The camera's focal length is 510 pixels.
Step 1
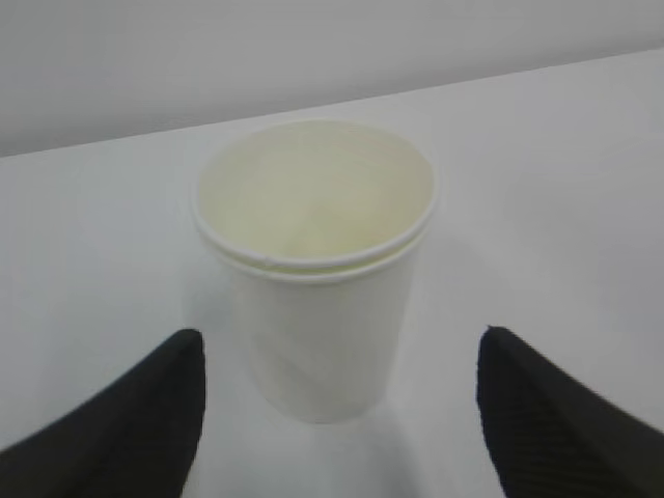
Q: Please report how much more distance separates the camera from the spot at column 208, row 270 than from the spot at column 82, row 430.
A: Around 15.4 cm, I think.
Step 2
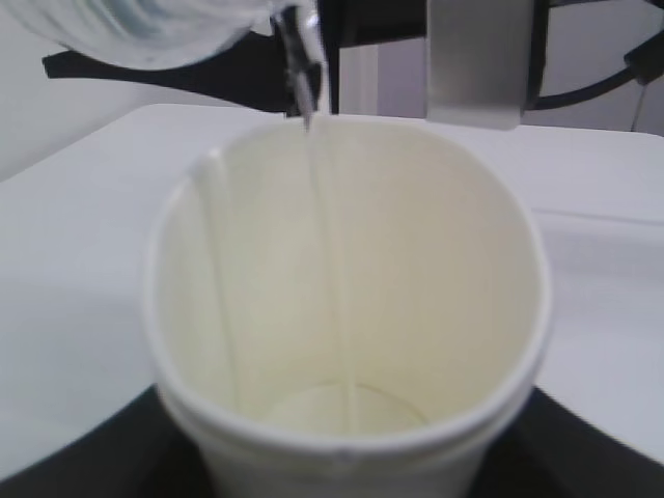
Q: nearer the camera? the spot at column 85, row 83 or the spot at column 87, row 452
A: I'd say the spot at column 87, row 452.
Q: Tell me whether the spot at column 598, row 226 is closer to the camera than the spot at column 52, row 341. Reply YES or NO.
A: NO
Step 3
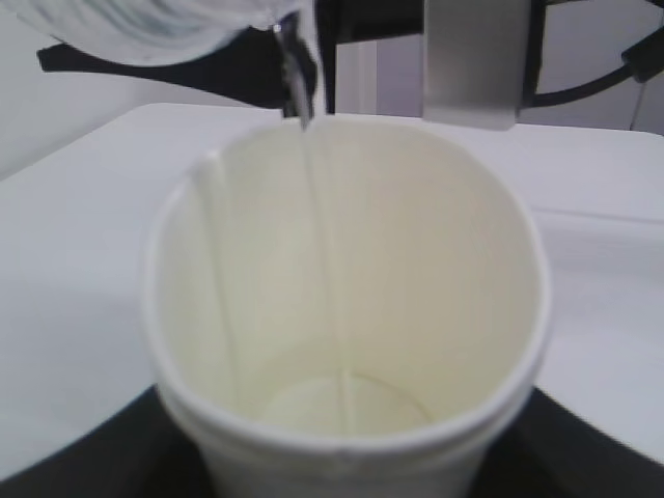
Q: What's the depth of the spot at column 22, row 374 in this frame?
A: I'd estimate 25.4 cm.
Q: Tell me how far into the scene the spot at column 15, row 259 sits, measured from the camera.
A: 34.1 cm.
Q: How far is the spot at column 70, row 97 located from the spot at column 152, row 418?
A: My estimate is 51.5 cm.
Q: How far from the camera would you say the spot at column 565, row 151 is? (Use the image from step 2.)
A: Estimated at 46.3 cm.
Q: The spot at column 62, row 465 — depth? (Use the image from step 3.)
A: Roughly 6.9 cm.
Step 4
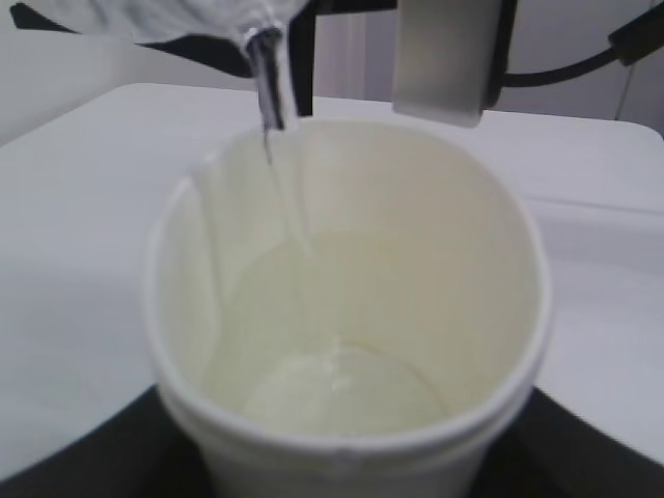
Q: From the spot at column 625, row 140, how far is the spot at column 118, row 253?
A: Somewhere around 43.6 cm.
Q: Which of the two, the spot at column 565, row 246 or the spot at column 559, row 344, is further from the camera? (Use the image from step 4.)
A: Farther: the spot at column 565, row 246
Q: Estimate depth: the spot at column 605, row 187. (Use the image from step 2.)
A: 40.2 cm, roughly.
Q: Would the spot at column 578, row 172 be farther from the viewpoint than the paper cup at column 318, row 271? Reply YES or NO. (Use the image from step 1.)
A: YES
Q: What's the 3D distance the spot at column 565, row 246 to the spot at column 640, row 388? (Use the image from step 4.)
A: 11.3 cm or so.
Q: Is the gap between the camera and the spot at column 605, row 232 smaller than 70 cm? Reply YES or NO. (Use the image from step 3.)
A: YES
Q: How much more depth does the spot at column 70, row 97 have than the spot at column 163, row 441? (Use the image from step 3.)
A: That's about 43.7 cm.
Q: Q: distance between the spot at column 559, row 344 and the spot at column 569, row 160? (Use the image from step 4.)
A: roughly 22.7 cm
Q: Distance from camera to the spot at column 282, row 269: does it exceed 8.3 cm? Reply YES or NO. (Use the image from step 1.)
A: YES
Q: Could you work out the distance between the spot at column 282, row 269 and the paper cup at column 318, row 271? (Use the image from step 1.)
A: Roughly 0.9 cm in a straight line.
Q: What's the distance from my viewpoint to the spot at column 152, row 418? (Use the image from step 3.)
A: 8.1 cm from the camera.
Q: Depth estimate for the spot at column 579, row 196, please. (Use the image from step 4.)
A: Maybe 38.3 cm.
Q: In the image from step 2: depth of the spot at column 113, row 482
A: 6.4 cm, roughly.
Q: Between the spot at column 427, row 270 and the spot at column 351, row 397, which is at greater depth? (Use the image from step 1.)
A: The spot at column 427, row 270 is more distant.
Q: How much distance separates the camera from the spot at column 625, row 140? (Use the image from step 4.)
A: 46.6 cm or so.
